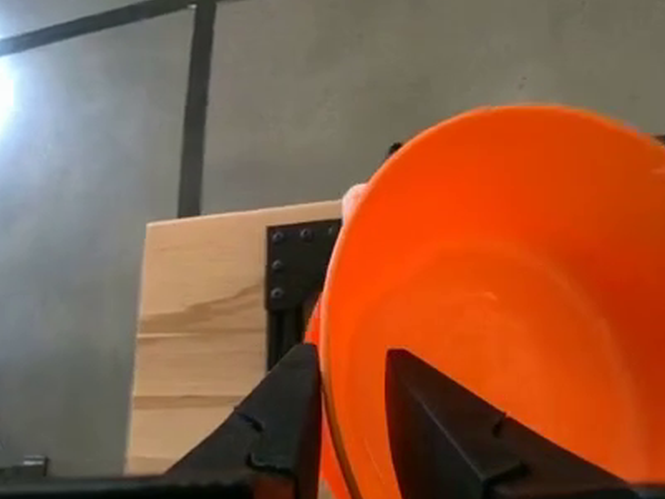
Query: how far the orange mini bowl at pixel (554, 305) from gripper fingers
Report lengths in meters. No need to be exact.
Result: About 0.08 meters.
